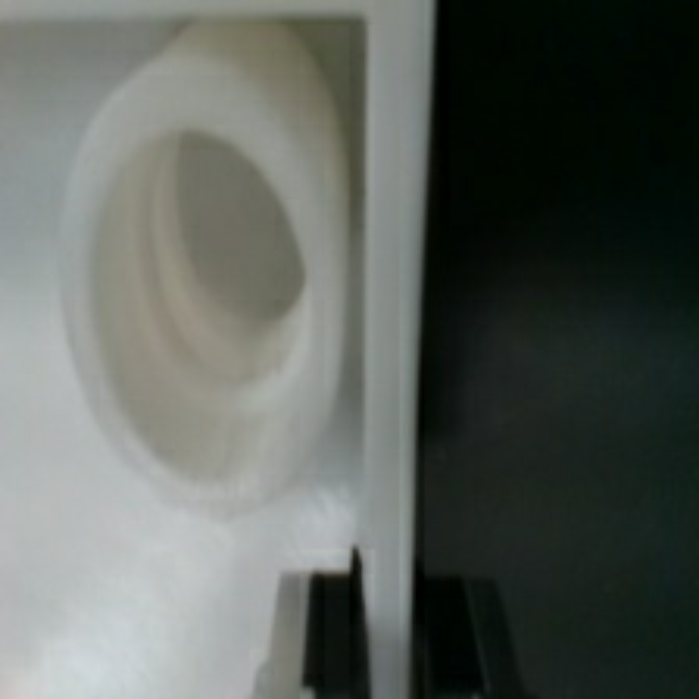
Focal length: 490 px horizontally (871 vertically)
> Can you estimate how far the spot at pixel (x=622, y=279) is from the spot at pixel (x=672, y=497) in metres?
0.032 meters
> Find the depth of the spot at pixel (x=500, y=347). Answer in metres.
0.096 meters
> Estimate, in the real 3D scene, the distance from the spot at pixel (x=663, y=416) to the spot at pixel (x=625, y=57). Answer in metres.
0.041 meters
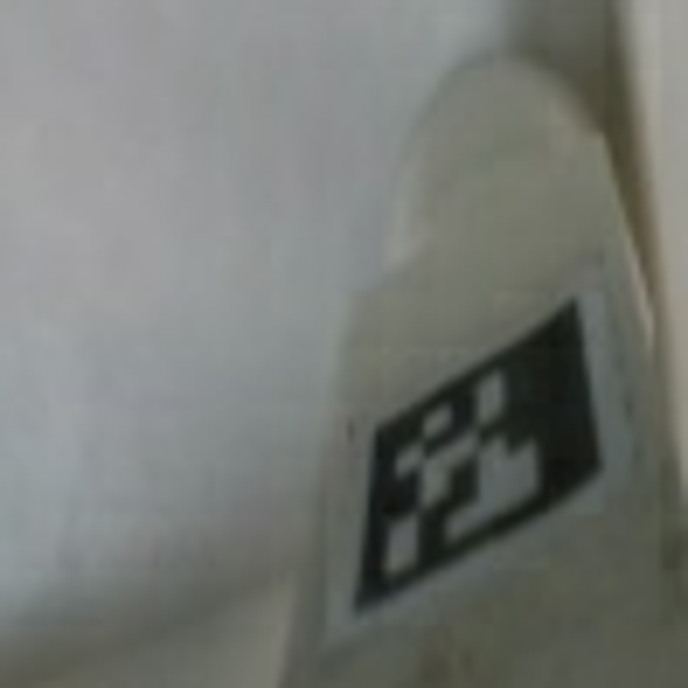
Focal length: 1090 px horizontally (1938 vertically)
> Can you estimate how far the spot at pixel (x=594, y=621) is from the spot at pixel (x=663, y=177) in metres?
0.059 meters
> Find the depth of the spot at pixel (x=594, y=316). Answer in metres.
0.094 meters
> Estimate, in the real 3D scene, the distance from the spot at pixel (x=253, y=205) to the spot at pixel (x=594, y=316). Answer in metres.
0.070 meters
